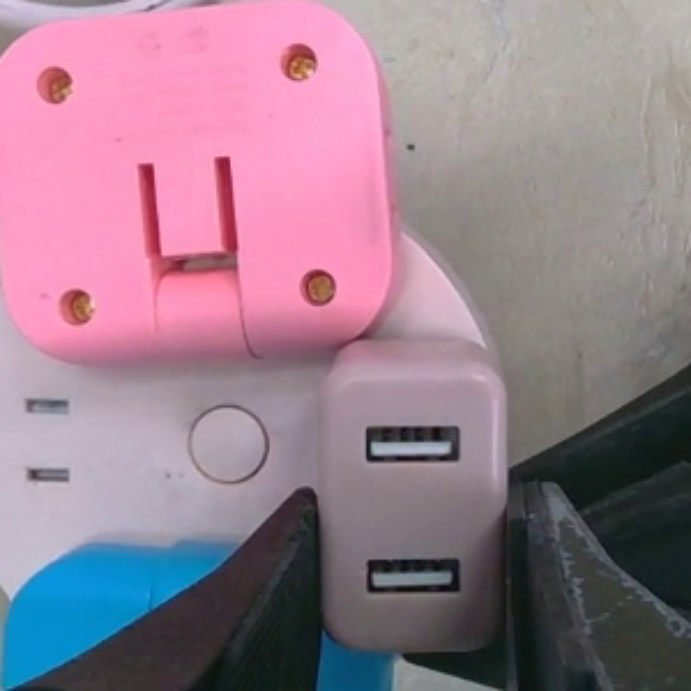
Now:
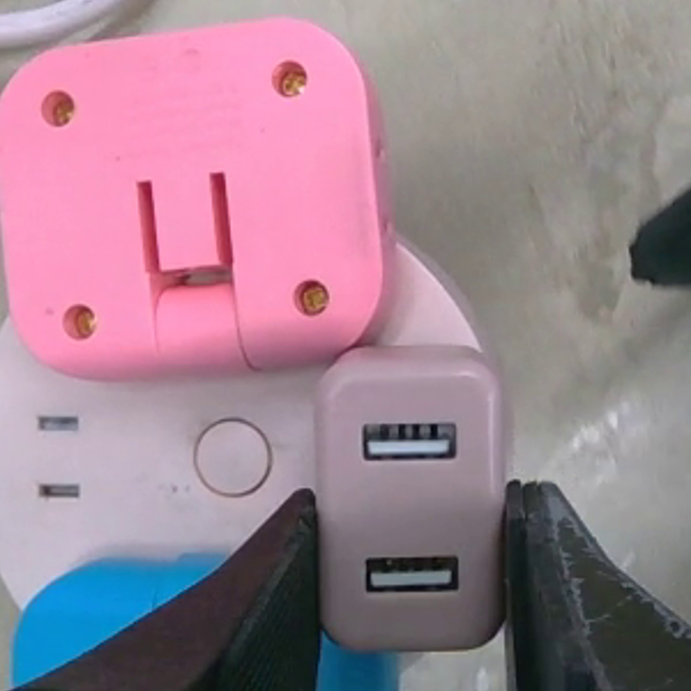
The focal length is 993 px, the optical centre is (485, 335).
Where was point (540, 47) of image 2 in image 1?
[627, 216]
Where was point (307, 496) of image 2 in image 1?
moved
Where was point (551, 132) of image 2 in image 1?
[614, 300]
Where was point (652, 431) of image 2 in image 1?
hidden
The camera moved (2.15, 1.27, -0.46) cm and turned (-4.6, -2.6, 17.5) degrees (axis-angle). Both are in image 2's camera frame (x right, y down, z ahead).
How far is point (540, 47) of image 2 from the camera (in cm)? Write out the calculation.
Same point in image 1: (627, 216)
Lens distortion: small
Corrected for the turn = (627, 216) rotated by (4.6, 2.6, -17.5) degrees = (619, 89)
Parallax in x = 619 - 540 = 79 px
Pixels from centre = 619 - 485 = 134 px
Depth = (focal length × move right - pixels from centre × move ahead) / parallax = (993 × 2.15 - 134 × (-0.46)) / 79 = (2134.95 - (-61.64)) / 79 = 2196.59 / 79 = 27.8 cm
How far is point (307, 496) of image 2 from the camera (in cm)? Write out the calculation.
Same point in image 1: it moved, so can't triangulate
Estimated depth ≈ 14.6 cm
